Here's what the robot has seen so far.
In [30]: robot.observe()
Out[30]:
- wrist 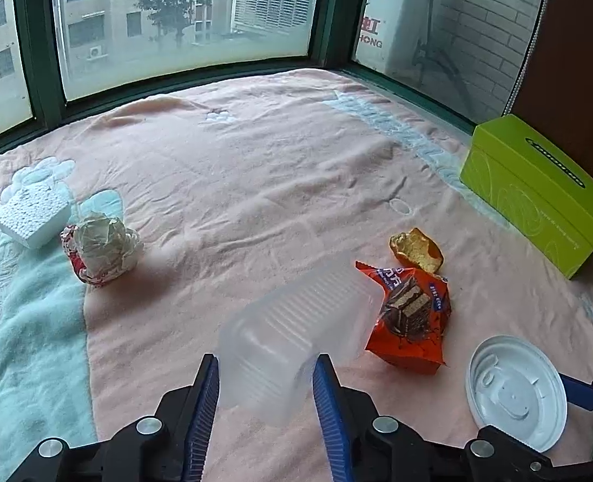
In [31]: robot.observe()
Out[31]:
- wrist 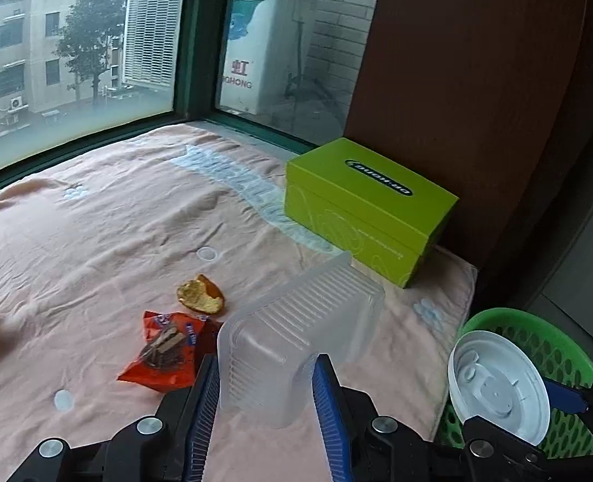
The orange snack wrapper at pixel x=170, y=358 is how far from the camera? approximately 0.236 meters
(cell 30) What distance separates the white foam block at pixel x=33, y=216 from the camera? approximately 0.223 meters
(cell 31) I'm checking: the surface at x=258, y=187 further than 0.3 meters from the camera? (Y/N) Y
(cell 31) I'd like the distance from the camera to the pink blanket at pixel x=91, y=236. approximately 0.372 meters
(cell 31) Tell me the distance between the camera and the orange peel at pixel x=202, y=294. approximately 0.313 meters
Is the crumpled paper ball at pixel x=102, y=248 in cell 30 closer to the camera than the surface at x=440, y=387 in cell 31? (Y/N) Y
